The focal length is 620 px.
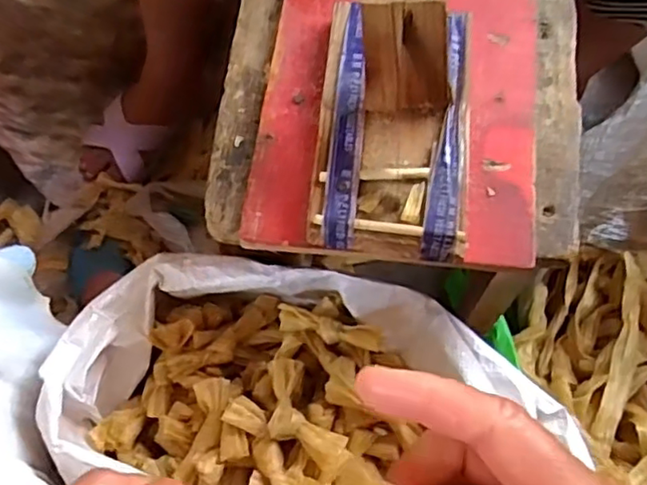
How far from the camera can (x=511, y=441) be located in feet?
0.574

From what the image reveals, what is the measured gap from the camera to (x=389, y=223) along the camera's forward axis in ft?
1.104

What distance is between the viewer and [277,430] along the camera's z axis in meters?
0.415

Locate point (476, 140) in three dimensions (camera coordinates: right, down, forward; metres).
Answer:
(0.092, -0.061, 0.373)

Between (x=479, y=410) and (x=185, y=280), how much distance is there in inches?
12.07

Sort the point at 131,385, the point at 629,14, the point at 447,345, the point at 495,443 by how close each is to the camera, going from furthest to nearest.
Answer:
1. the point at 629,14
2. the point at 131,385
3. the point at 447,345
4. the point at 495,443

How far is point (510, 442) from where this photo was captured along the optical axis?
0.175 metres

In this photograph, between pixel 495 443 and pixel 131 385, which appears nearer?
pixel 495 443

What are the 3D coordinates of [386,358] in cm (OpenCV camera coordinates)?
(4.6, 8.4, 45.1)

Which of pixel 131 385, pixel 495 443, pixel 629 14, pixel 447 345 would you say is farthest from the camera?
pixel 629 14

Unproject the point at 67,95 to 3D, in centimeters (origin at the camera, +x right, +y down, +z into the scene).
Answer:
(-33.1, -19.0, 81.5)

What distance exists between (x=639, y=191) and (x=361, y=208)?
0.470 metres

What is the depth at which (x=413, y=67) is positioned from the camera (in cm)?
33.5

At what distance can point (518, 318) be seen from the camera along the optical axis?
0.716 meters

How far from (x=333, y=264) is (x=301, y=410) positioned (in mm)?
397

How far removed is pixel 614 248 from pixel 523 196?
418mm

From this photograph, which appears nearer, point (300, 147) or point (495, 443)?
point (495, 443)

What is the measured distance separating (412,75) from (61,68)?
609 millimetres

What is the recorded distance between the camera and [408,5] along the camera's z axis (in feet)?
0.999

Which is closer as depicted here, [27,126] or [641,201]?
[641,201]

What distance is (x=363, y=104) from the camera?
360mm

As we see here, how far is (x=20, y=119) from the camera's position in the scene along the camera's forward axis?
2.682 feet

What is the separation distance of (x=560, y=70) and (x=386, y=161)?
14.4 centimetres
